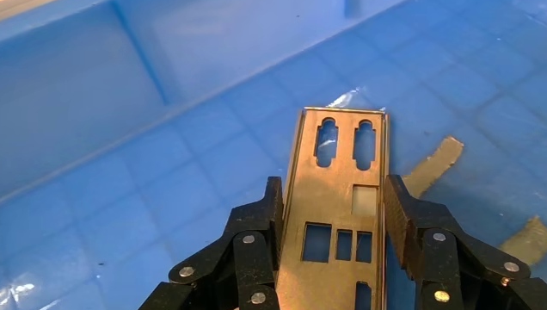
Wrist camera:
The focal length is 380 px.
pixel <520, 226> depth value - 16.5 centimetres
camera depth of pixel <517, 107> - 20.8 centimetres
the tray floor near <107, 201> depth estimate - 21.3 centimetres
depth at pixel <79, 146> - 22.8 centimetres
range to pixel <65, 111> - 21.0 centimetres
